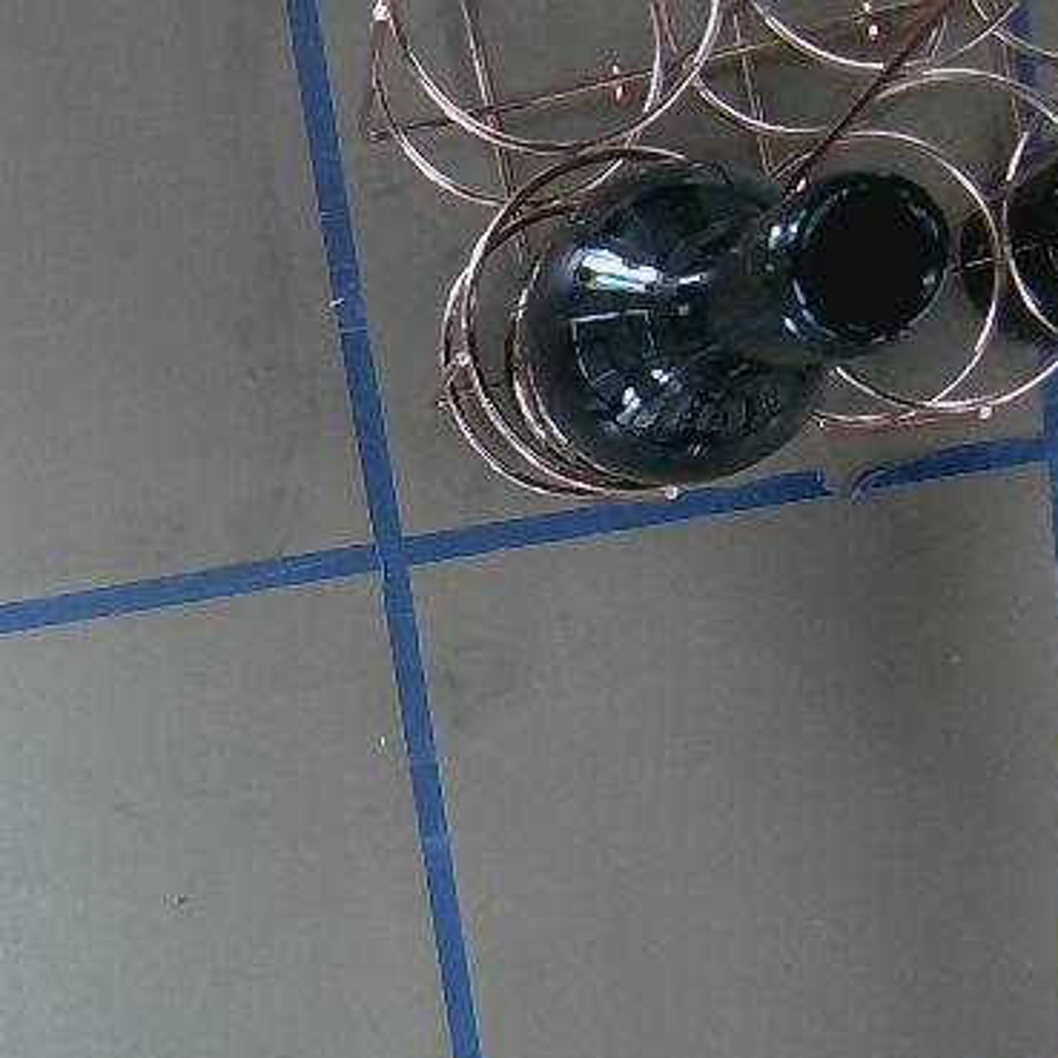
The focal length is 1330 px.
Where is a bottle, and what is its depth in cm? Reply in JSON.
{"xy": [695, 302], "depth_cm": 26.6}
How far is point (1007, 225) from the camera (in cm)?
41.4
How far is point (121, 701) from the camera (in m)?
0.462
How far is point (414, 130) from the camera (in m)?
0.442
